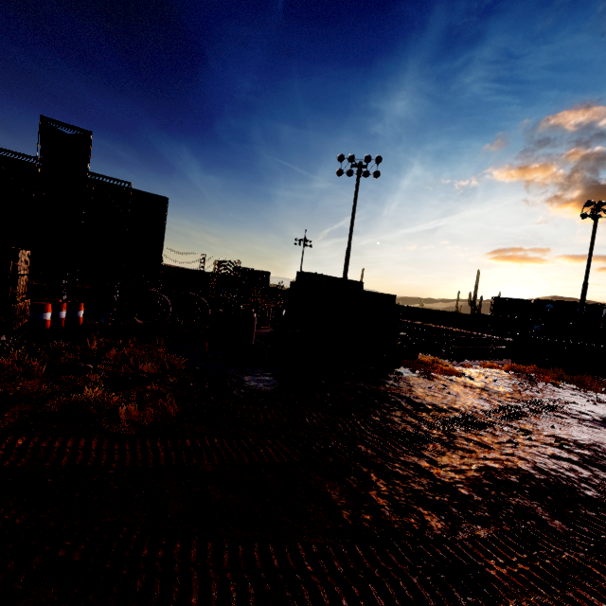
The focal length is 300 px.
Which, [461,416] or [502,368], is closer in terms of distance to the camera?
[461,416]

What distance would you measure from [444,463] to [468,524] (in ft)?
4.45

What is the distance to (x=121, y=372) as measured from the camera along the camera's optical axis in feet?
24.0

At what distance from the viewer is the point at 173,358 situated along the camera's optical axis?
8.41 metres

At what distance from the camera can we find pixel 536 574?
306cm

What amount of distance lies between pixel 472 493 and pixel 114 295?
1293 inches

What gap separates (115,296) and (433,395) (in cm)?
3048

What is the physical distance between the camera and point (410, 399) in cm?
767

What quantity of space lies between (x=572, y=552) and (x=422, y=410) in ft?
12.6

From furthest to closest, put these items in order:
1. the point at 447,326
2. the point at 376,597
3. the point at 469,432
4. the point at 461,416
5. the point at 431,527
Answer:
1. the point at 447,326
2. the point at 461,416
3. the point at 469,432
4. the point at 431,527
5. the point at 376,597

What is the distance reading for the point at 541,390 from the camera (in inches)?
444

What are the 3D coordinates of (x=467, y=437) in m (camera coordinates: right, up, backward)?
(3.22, -2.65, -5.95)

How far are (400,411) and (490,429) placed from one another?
6.03ft

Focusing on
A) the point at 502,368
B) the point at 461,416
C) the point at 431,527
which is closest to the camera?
the point at 431,527

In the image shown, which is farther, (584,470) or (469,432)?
(469,432)

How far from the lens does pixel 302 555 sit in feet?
9.46

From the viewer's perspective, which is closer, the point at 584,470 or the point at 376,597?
the point at 376,597

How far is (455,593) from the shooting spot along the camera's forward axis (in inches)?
106

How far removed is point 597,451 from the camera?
5.69m

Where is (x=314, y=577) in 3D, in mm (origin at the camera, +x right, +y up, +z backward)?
(104, -2419, -2674)

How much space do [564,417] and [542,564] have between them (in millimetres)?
7023

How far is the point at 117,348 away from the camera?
8.98m

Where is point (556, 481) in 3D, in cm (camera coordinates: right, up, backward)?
(383, -270, -458)
